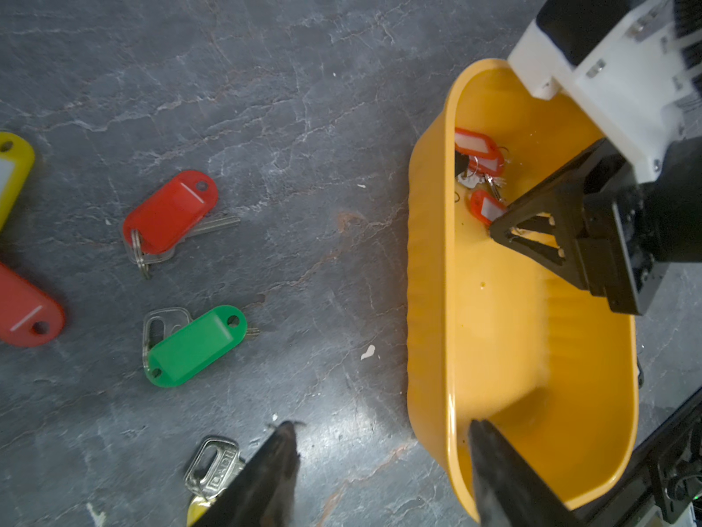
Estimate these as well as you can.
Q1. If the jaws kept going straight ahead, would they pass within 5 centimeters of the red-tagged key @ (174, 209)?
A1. No.

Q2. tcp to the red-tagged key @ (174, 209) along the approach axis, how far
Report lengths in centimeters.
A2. 8.6

